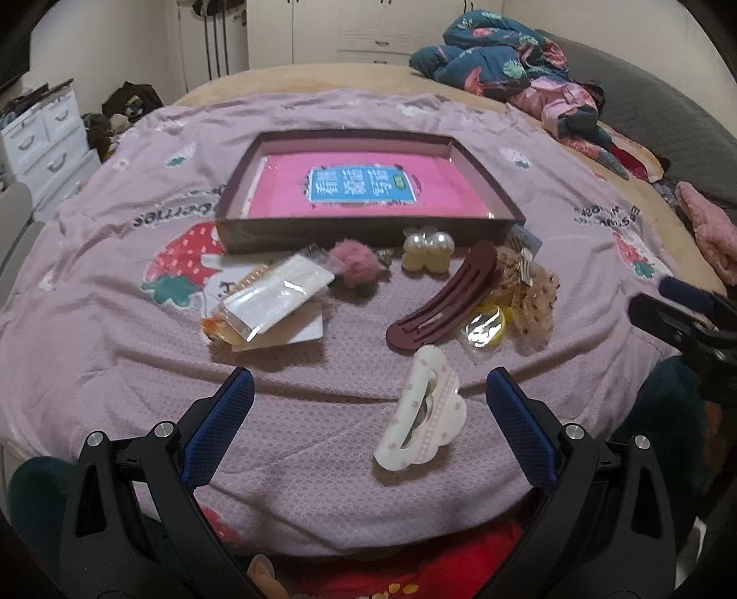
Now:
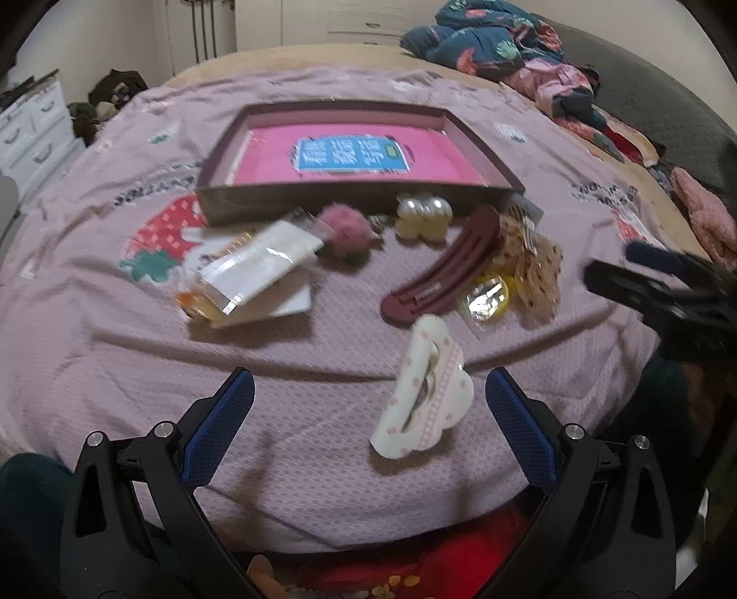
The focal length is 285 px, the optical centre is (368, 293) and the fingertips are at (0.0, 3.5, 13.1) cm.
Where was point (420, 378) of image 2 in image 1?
[419, 401]
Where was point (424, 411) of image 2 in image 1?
[421, 430]
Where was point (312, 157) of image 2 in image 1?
[323, 187]
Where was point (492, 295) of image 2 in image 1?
[489, 324]
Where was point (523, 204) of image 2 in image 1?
[523, 236]
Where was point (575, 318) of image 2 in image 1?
[568, 344]
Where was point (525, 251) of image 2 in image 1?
[521, 283]
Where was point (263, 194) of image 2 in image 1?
[278, 226]
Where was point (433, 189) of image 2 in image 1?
[438, 223]
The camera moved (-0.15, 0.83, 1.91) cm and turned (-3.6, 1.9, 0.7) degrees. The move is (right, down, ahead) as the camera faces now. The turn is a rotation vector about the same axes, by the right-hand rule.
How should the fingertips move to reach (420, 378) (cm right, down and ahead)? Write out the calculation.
Same point in image 1: (419, 401)
Lens distortion: too large to triangulate
Depth ≈ 13.3 cm
Right of the camera ≈ 2.5 cm
Down from the camera ≈ 4.2 cm
Offset = (right, down, depth) - fingertips = (2.5, 4.2, 13.3) - (0.0, 3.5, 13.1) = (2.5, 0.7, 0.2) cm
If I closed now, would that point be between the fingertips? maybe
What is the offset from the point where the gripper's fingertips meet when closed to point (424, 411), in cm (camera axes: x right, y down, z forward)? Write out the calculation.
Same point in image 1: (421, 430)
Lens distortion: too large to triangulate
Depth ≈ 12.8 cm
Right of the camera ≈ 2.7 cm
Down from the camera ≈ 5.7 cm
Offset = (right, down, depth) - fingertips = (2.7, 5.7, 12.8) - (0.0, 3.5, 13.1) = (2.7, 2.2, -0.3) cm
If I closed now, would that point be between the fingertips? no
